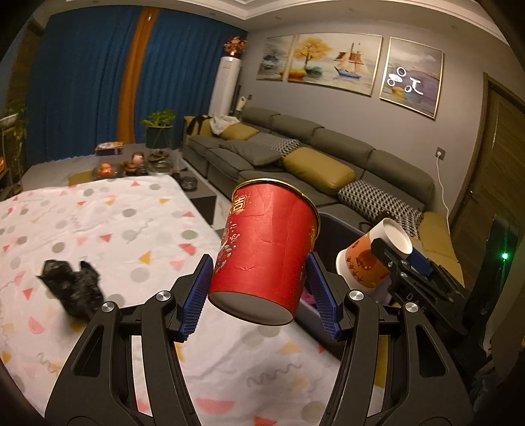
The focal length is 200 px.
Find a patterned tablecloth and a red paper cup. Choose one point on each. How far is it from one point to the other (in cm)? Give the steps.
Patterned tablecloth: at (131, 229), depth ≈ 33.2 cm
Red paper cup: at (266, 249), depth ≈ 9.9 cm
Difference across the image ≈ 25.7 cm
Depth difference = 33.2 - 9.9 = 23.3 cm
Distance = sqrt(difference across the image^2 + depth difference^2) = sqrt(25.7^2 + 23.3^2) = 34.7 cm
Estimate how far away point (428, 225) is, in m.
0.962
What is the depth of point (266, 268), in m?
0.094
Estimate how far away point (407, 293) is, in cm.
11.0
